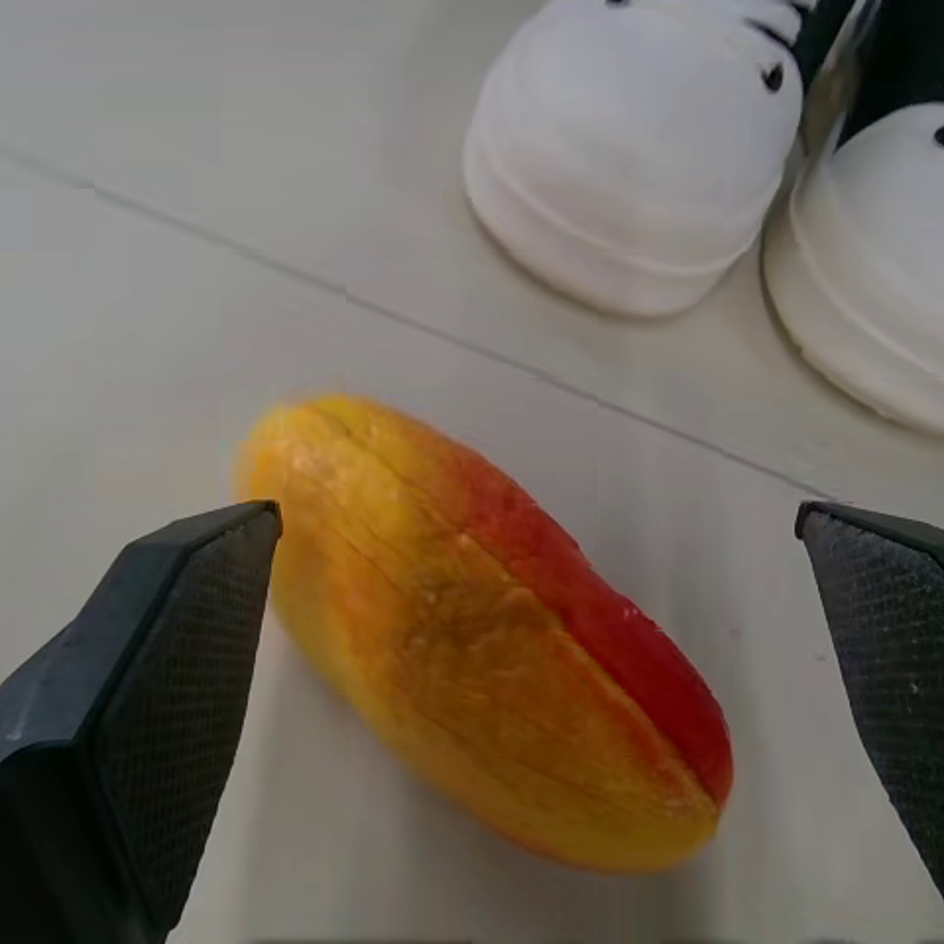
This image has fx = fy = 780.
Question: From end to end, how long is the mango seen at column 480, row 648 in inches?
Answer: Along its longest axis, the mango seen at column 480, row 648 measures 4.0 in.

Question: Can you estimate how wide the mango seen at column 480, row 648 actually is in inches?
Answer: The estimated width of the mango seen at column 480, row 648 is 1.8 in.

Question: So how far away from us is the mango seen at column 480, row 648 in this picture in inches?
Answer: The distance between the lens and the mango seen at column 480, row 648 is 4.5 in.

